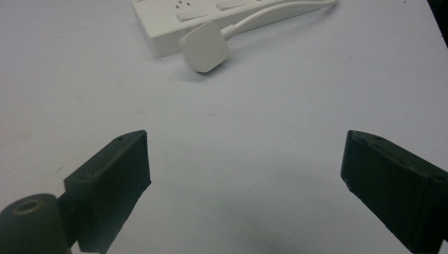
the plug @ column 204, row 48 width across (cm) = 4
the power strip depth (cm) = 23
